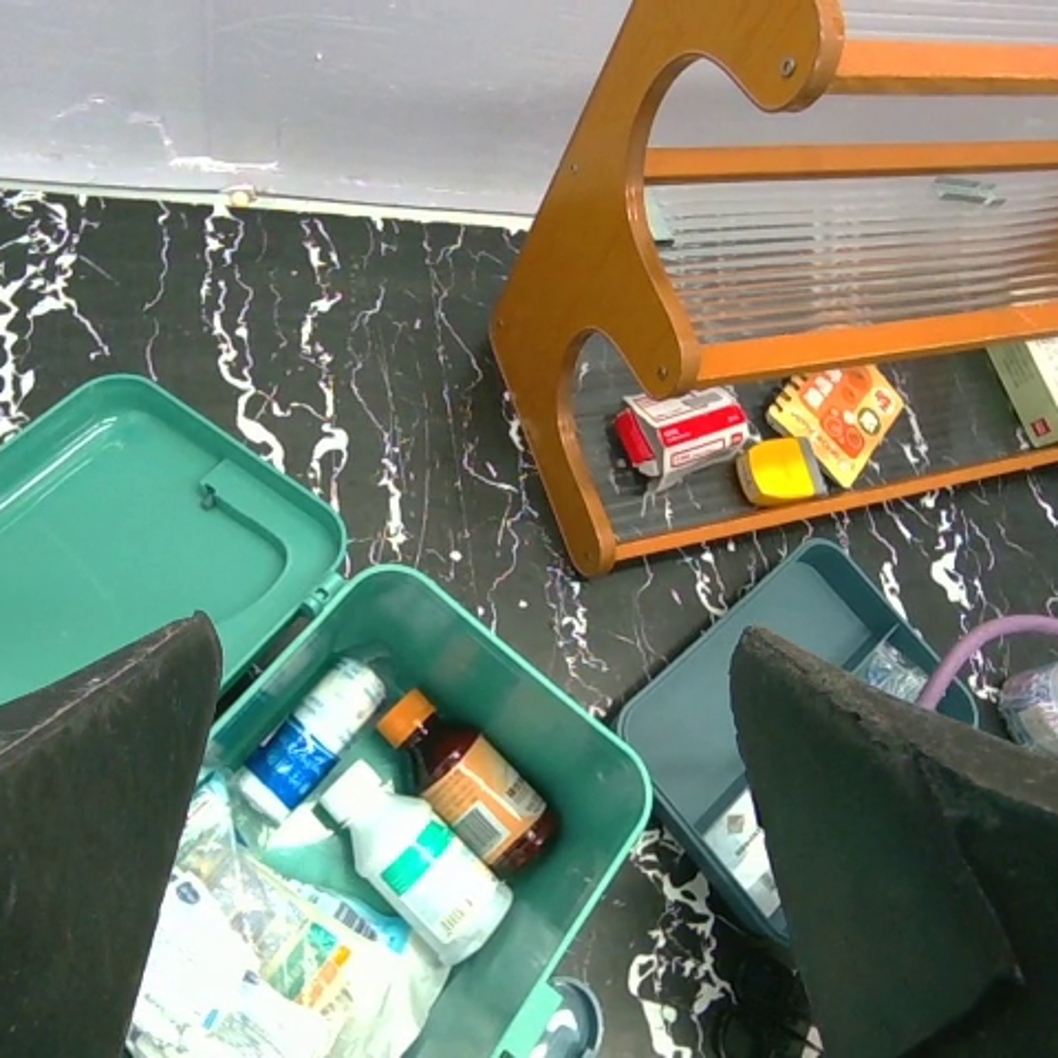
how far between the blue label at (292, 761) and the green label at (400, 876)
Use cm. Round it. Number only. 7
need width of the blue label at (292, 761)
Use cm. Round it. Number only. 3
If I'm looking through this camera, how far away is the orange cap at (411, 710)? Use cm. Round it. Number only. 43
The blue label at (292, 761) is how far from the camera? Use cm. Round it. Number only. 41
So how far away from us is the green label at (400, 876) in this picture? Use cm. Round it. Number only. 39
